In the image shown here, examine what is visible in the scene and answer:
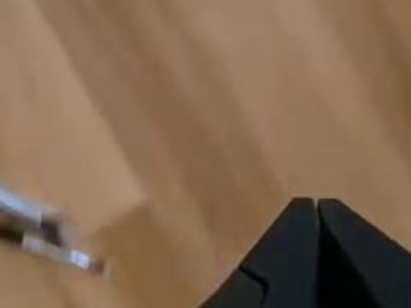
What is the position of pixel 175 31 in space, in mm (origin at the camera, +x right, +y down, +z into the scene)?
(-12, -52, 234)

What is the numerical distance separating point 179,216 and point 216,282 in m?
0.032

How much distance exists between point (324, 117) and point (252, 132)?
0.099ft

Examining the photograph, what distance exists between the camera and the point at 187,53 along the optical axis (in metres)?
0.233

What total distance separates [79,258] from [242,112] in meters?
0.093

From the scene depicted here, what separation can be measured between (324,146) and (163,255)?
0.081 m

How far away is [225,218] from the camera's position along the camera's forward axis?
23.3 centimetres

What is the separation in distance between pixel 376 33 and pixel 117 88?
110 mm

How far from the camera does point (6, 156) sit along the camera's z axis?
251 mm

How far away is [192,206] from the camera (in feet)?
0.772

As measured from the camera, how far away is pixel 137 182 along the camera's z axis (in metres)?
0.240

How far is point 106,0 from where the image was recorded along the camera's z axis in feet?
0.786

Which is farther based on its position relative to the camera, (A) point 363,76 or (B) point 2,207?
(B) point 2,207

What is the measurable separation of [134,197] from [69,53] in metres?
0.068

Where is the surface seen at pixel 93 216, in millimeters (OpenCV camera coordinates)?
(-47, 26, 244)

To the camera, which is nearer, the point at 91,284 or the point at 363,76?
the point at 363,76

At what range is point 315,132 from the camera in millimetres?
224

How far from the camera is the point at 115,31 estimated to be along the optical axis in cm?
23.9

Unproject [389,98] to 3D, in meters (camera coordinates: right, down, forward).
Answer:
(0.075, -0.022, 0.217)

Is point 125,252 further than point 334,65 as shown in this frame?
Yes

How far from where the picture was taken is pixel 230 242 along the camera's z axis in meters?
0.233
